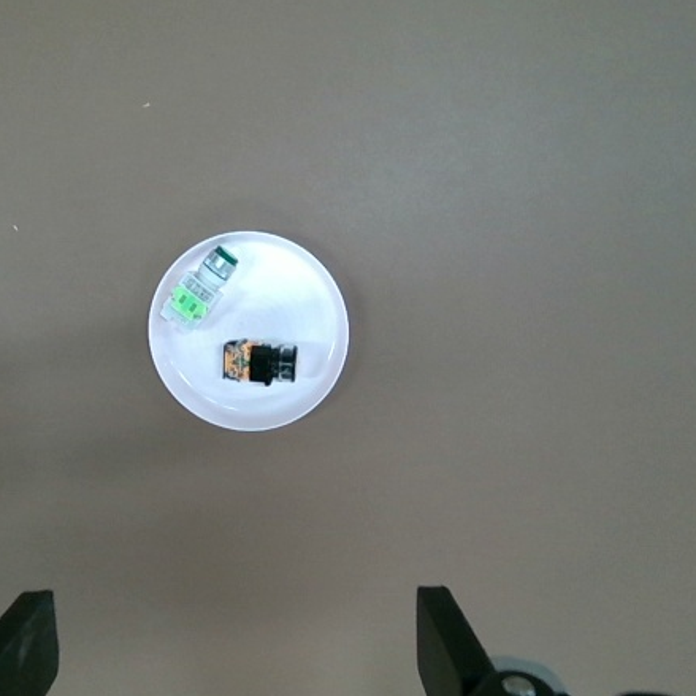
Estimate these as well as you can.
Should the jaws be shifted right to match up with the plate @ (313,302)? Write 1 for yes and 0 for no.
1

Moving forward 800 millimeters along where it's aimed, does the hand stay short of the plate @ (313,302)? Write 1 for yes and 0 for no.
0

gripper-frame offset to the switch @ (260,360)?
To bring the fingertips to the switch @ (260,360), the gripper must move 0 millimeters right, 28 millimeters up and 397 millimeters forward.

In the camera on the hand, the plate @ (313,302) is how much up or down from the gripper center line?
Viewed through the wrist-mounted camera, the plate @ (313,302) is displaced vertically from the gripper's boresight by 81 millimeters up.

